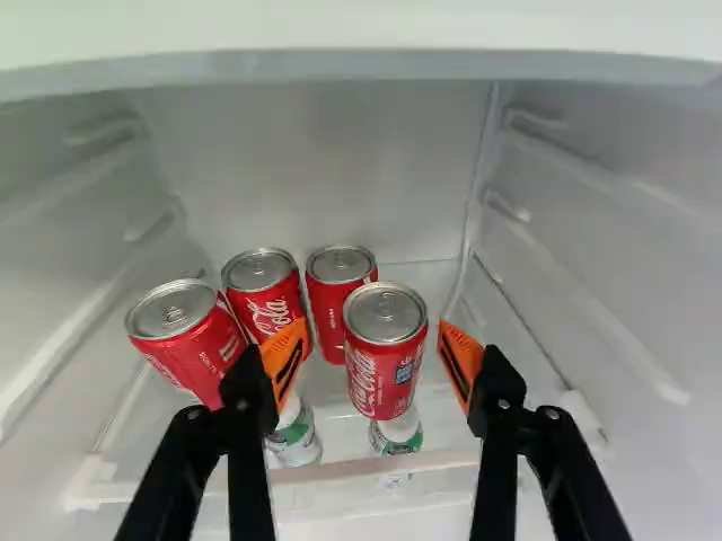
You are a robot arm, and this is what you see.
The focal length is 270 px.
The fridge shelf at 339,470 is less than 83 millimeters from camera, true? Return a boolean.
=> False
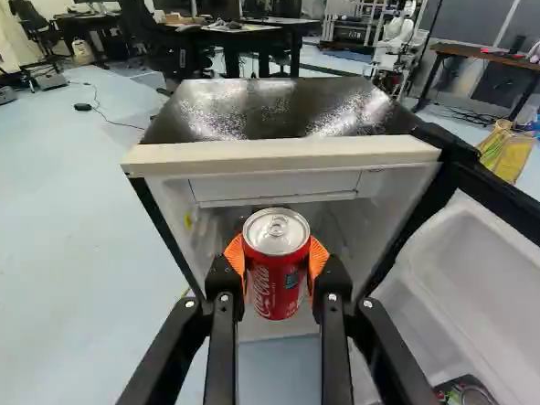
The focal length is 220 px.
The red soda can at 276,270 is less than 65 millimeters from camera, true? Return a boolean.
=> False
